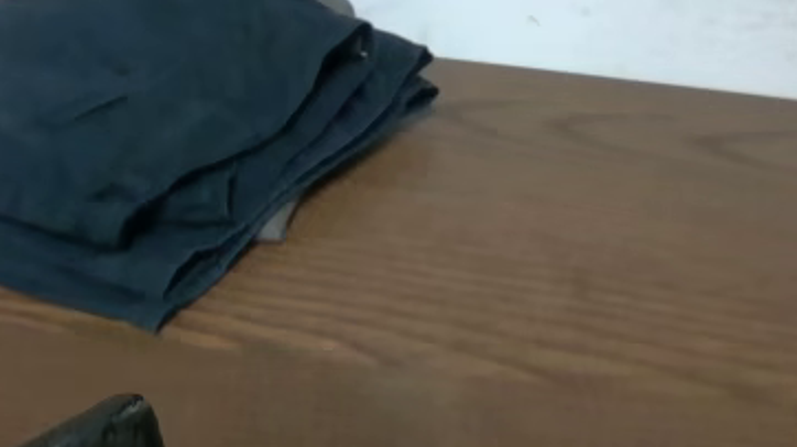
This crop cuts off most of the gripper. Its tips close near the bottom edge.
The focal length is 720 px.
(1) Is the navy garment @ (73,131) at a distance of less than 28 inches from the tips of the gripper fingers?
Solution: Yes.
